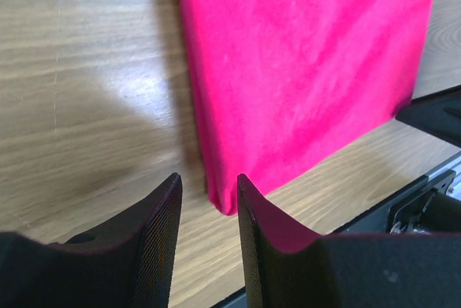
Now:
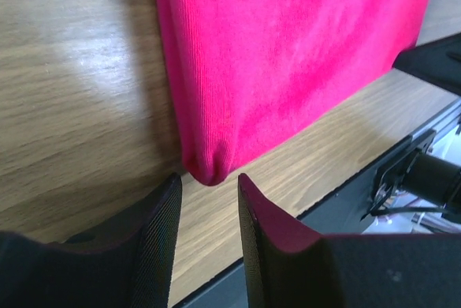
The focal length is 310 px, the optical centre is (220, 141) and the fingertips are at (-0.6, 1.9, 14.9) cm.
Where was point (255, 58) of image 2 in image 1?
[263, 121]
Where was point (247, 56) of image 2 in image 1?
[256, 120]
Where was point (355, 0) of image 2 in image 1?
[347, 70]
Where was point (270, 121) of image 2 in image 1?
[276, 166]
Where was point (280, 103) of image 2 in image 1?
[285, 152]
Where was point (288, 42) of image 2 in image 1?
[290, 107]
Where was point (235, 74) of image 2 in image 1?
[246, 134]
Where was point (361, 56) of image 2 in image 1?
[355, 112]
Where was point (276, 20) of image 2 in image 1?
[279, 92]
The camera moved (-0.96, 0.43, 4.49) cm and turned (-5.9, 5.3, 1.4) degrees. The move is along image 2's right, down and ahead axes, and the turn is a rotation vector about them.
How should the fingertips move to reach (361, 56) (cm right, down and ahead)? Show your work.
Match in image 1: (355, 112)
Lens distortion: small
Corrected for the turn = (355, 112) rotated by (5.9, -5.3, -1.4) degrees = (323, 78)
Disparity in x = 323 - 361 = -38 px
Pixels from centre = 323 - 220 = 103 px
Depth = (focal length · move right - pixels from centre · move ahead) / disparity = (310 · (-0.96) - 103 · 4.49) / (-38) = (-297.6 - 462.47) / (-38) = -760.07 / (-38) = 20.0 cm
Right of the camera = (x - centre x) · depth / focal length = (361 - 220) · 20.0 / 310 = 9.1 cm
Down from the camera = (y - centre y) · depth / focal length = (56 - 141) · 20.0 / 310 = -5.5 cm
From the fingertips = (right, down, depth) - fingertips = (9.1, -5.5, 20.0) - (-0.6, 1.9, 14.9) = (9.7, -7.4, 5.1) cm
Would closing now pinch that exact spot? no
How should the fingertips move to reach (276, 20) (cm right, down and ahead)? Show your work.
Match in image 1: (279, 92)
Lens distortion: small
Corrected for the turn = (279, 92) rotated by (5.9, -5.3, -1.4) degrees = (249, 58)
Disparity in y = 58 - 20 = 38 px
Pixels from centre = 58 - 141 = -83 px
Depth = (focal length · move down - pixels from centre · move ahead) / disparity = (310 · 0.43 - (-83) · 4.49) / 38 = (133.3 - (-372.67)) / 38 = 505.97 / 38 = 13.3 cm
Right of the camera = (x - centre x) · depth / focal length = (276 - 220) · 13.3 / 310 = 2.4 cm
Down from the camera = (y - centre y) · depth / focal length = (20 - 141) · 13.3 / 310 = -5.2 cm
From the fingertips = (right, down, depth) - fingertips = (2.4, -5.2, 13.3) - (-0.6, 1.9, 14.9) = (3.0, -7.1, -1.6) cm
Would closing now pinch that exact spot? no
